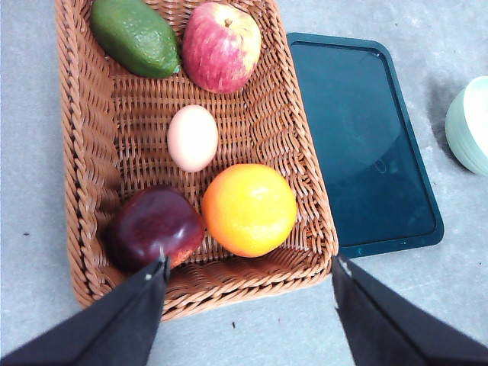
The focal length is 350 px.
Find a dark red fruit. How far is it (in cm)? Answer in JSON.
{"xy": [153, 227], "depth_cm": 23.5}
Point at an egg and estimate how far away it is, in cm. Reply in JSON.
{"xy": [192, 137], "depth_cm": 28.9}
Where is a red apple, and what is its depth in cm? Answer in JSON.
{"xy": [222, 46], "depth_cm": 29.2}
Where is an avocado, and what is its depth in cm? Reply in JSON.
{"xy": [136, 36], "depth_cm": 28.8}
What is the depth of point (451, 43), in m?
0.536
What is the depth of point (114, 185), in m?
0.286
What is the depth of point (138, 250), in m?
0.233
